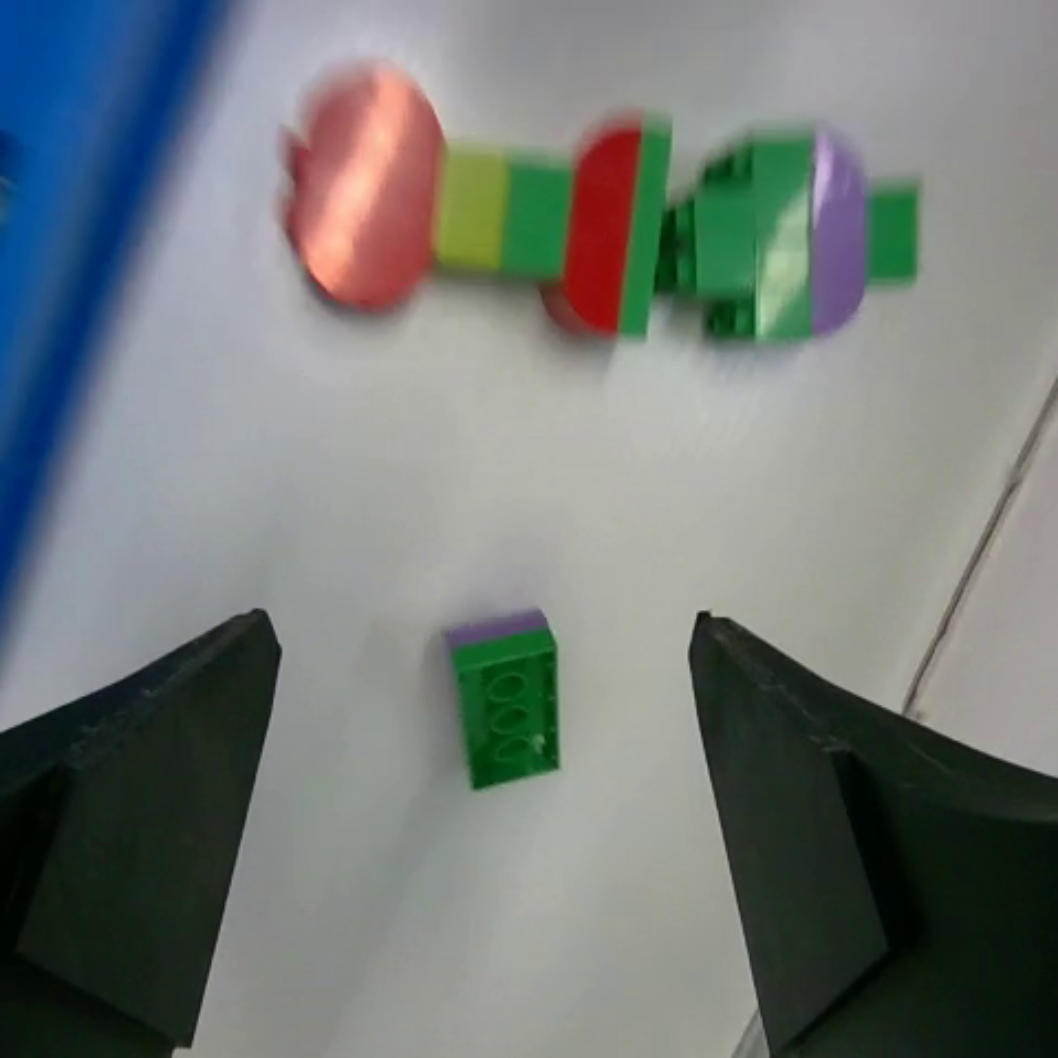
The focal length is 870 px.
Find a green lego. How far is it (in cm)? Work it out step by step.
Location: (891, 203)
Endpoints: (893, 186), (893, 281)
Apparent size = 281 - 186 = 95 px
Actual size ≈ 2.9 cm
Depth = focal length · actual size / apparent size = 870 · 2.9 / 95 = 26.6 cm
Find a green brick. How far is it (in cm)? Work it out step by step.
Location: (538, 186)
Endpoints: (532, 278), (541, 160)
Apparent size = √((541 - 532)² + (278 - 160)²) = 118 px
Actual size ≈ 3.4 cm
Depth = focal length · actual size / apparent size = 870 · 3.4 / 118 = 25.1 cm
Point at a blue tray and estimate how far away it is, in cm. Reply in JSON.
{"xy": [62, 93], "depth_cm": 17.4}
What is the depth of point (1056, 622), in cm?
34.4
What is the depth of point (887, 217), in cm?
27.2
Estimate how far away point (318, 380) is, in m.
0.28
